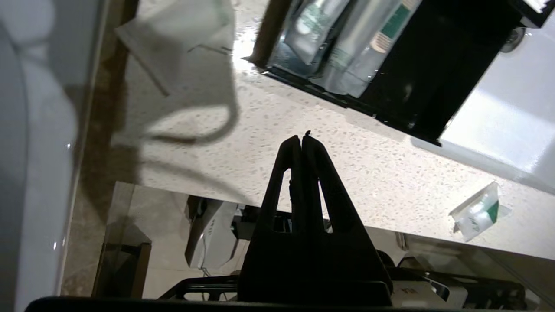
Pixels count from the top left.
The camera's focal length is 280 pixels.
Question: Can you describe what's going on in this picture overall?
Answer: A dark gripper points over a pale speckled countertop, seen at a tilted angle. A black tray holding clear-wrapped items sits near the top, beside a shiny white basin, and a small white and green packet lies near the counter's edge on the right. Shadows fall across the left side of the counter, where there is also a flat whitish item.

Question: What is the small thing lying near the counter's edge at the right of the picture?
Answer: A small white and green packet

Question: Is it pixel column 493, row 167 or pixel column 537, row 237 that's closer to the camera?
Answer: Pixel column 493, row 167.

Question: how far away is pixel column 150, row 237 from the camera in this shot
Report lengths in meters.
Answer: 1.320 m.

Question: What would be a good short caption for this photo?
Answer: Gripper over a speckled countertop

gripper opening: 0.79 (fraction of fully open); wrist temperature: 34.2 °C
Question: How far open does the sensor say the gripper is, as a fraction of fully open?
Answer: The gripper opening reads 0.79 of fully open.

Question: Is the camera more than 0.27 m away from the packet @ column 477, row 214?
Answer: Yes.

